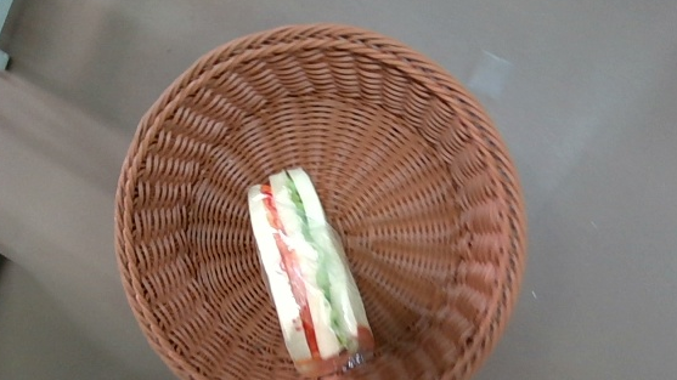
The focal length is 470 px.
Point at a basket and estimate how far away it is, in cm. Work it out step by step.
Location: (439, 183)
Edges: (116, 230), (524, 230)
Size in the image = 524 - 116 = 408 px
True size: about 29.1 cm
Depth = focal length * true size / size in the image = 470 * 29.1 / 408 = 33.5 cm
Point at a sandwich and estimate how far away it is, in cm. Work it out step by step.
Location: (310, 271)
Edges: (269, 284), (346, 261)
Size in the image = sqrt((346 - 269)^2 + (284 - 261)^2) = 80 px
True size: about 5.2 cm
Depth = focal length * true size / size in the image = 470 * 5.2 / 80 = 30.6 cm
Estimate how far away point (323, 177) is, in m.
0.370
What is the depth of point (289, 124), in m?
0.366
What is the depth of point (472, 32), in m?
0.360
